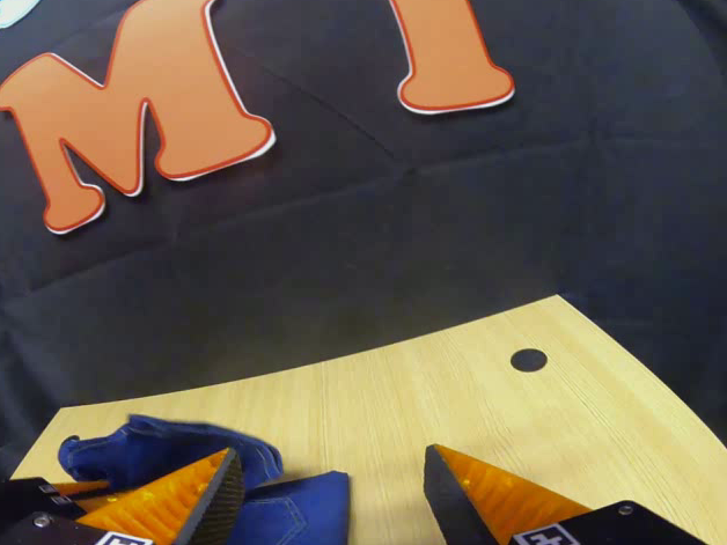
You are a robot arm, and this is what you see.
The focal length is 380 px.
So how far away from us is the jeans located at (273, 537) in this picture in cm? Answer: around 26.5 cm
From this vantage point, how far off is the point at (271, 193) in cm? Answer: around 44.7 cm
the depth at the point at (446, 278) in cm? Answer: around 54.4 cm
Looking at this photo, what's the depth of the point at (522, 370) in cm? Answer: around 46.3 cm
